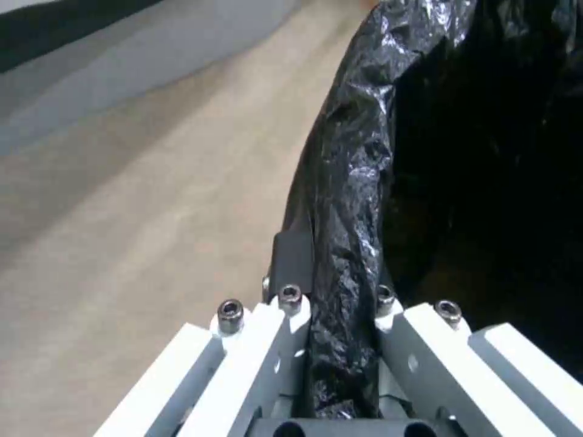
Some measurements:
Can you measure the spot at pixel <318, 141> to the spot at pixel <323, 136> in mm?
3
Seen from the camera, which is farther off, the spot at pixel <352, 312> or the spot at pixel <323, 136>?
spot at pixel <323, 136>
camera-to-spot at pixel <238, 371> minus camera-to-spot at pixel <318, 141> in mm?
-50
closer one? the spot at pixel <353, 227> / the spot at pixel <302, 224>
spot at pixel <353, 227>
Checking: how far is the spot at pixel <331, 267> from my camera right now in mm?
100
